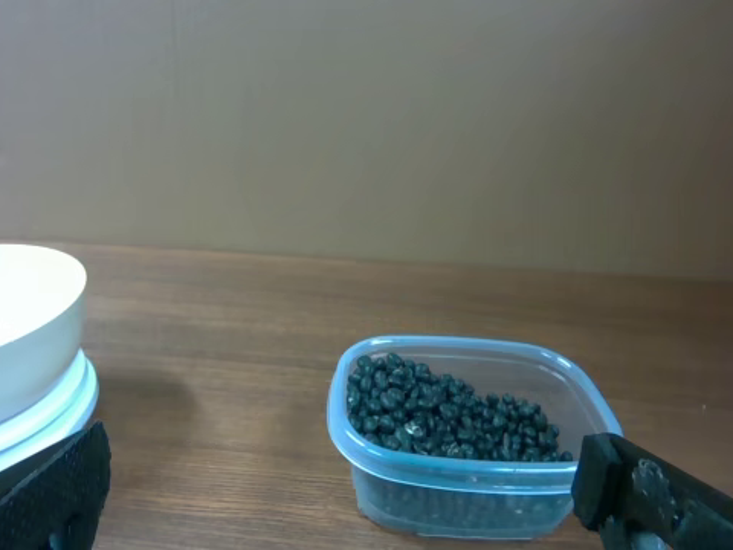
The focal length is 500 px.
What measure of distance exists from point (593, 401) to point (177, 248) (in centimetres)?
52.2

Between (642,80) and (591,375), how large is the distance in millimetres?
337

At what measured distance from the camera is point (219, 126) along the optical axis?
572 millimetres

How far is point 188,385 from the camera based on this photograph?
393 millimetres

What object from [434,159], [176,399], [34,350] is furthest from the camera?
[434,159]

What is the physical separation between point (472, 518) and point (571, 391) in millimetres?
105

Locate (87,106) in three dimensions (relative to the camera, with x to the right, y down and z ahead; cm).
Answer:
(-32.4, -19.6, 56.1)

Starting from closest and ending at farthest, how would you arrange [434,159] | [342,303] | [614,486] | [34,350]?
[614,486] < [34,350] < [342,303] < [434,159]

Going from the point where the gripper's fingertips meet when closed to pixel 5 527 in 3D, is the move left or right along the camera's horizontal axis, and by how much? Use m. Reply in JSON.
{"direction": "left", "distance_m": 0.046}

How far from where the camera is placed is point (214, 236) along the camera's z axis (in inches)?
24.85

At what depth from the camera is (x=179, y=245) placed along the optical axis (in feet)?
2.090

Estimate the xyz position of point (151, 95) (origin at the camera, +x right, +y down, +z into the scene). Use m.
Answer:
(-0.246, -0.205, 0.556)

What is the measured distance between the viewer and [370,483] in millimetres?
269

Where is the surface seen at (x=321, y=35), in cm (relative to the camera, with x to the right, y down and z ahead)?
(-4.9, -25.8, 53.0)

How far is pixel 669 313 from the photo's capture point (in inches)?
22.16

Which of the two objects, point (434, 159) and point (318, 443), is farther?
point (434, 159)

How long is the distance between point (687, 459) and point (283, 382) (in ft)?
1.004

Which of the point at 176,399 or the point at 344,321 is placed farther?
the point at 344,321

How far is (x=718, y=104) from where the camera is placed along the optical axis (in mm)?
562

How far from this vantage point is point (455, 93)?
1.827ft

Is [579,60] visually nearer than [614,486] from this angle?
No

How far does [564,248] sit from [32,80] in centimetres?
66.7

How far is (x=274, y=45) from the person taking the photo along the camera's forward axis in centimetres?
53.4

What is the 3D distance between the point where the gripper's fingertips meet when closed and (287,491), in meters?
0.243

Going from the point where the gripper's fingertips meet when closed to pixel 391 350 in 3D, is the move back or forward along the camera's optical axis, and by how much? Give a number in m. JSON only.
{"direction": "forward", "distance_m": 0.239}

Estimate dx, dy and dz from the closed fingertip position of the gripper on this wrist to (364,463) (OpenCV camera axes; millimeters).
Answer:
(2, 60, 154)

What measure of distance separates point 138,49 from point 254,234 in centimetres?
24.4
